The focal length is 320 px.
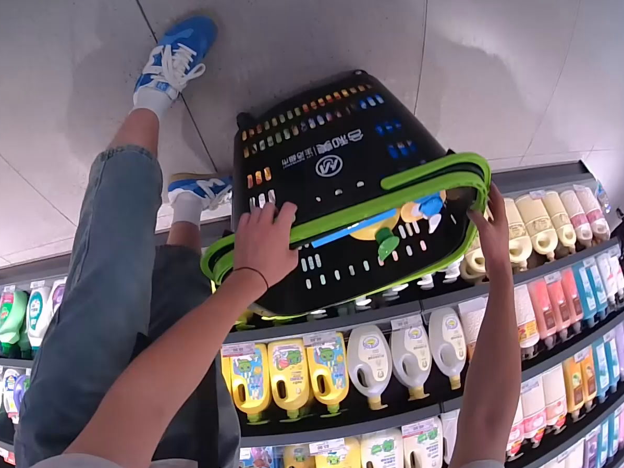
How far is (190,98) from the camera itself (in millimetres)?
688

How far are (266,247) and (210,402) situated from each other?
0.236 metres

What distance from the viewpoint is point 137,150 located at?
39.7cm

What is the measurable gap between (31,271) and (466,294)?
5.880 ft

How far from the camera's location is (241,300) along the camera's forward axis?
39.3 centimetres

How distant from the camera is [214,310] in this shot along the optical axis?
0.361 metres

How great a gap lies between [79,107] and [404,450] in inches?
50.76

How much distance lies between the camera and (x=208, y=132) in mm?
786

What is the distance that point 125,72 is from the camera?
0.564 m

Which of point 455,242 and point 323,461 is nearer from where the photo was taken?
point 455,242

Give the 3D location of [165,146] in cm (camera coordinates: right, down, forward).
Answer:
(-38.7, -24.4, 78.4)

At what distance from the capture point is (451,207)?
0.659 meters

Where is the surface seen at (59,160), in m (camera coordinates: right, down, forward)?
(-0.727, -0.229, 0.710)

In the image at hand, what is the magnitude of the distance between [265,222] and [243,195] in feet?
0.509

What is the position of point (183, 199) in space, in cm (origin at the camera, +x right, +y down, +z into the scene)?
(-35.6, -10.0, 84.6)

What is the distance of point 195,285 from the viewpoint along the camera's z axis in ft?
2.189

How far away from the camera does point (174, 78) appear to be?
0.533 m

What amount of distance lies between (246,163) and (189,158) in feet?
1.000

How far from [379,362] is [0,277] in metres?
1.750
